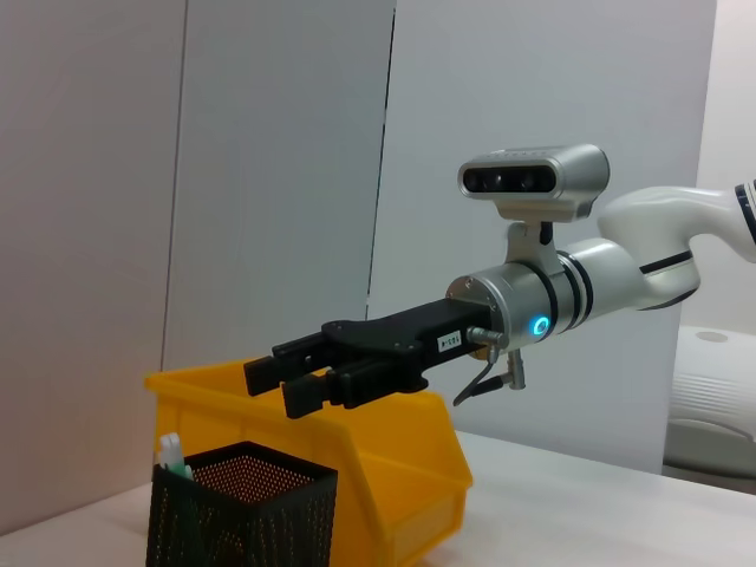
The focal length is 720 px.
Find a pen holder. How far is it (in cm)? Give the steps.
Location: (255, 507)
Edge pixels: (151, 504), (334, 504)
Size in the image = 334 - 151 = 183 px
Actual size ~ 9.6 cm
Depth = focal length * actual size / size in the image = 720 * 9.6 / 183 = 37.8 cm
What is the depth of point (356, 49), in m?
0.901
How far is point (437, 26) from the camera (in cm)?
95.6
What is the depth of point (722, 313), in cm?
268.4
